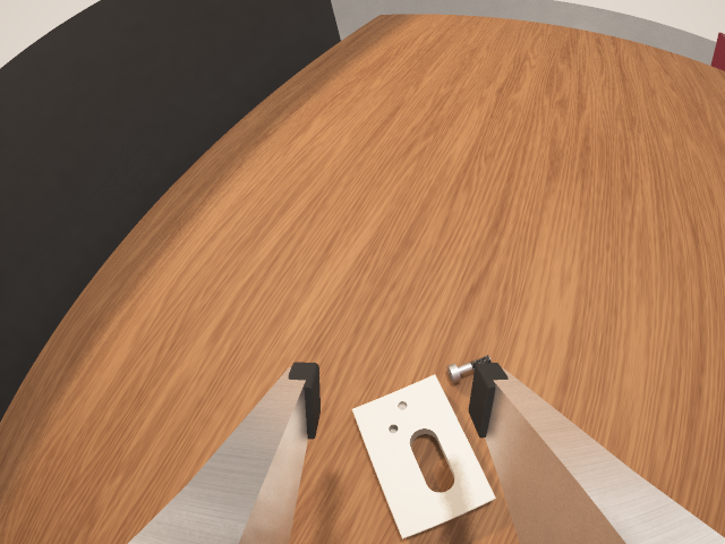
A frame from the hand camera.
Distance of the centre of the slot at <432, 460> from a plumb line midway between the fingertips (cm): 1.2 cm
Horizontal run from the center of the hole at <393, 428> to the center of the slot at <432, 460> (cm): 2.7 cm
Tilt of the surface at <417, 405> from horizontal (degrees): 0°
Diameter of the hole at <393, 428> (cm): 0.5 cm
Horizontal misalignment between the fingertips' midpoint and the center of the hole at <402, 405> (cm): 2.3 cm
